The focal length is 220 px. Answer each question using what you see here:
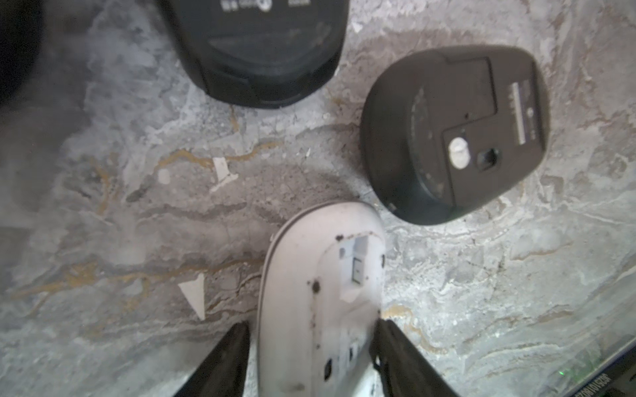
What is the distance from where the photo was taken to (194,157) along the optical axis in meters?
0.08

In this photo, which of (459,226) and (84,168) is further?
(459,226)

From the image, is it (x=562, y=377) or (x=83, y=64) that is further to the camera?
(x=562, y=377)

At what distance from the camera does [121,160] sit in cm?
7.5

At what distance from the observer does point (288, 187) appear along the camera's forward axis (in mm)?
93

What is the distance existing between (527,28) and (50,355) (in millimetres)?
250

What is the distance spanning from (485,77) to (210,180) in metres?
0.11

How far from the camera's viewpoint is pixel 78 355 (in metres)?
0.08

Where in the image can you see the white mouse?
(319, 275)

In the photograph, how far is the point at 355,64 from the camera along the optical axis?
9.2 cm

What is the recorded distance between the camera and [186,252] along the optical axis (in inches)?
3.41

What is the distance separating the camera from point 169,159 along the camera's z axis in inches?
3.11

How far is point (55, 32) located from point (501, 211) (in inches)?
8.26

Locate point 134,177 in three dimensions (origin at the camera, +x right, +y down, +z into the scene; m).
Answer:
(-0.061, -0.008, 0.077)

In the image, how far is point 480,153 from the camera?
8.2 centimetres

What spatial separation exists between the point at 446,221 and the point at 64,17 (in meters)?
0.14

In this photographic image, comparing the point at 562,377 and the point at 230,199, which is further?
the point at 562,377

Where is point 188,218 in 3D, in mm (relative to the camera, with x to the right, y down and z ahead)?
(-47, 6, 84)
